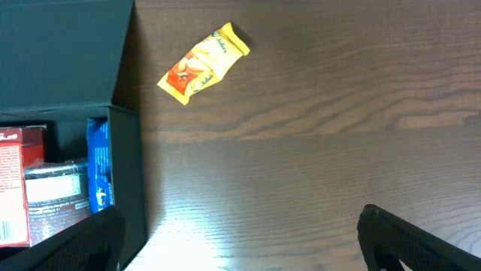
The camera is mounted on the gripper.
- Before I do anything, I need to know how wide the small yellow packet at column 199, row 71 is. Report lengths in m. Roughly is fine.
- 0.05 m
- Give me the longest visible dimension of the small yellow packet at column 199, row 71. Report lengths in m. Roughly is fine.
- 0.12 m
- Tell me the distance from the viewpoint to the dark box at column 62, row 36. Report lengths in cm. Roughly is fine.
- 31 cm
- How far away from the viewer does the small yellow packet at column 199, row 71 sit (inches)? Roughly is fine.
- 13 in
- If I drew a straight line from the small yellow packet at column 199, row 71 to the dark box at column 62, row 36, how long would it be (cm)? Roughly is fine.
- 18 cm
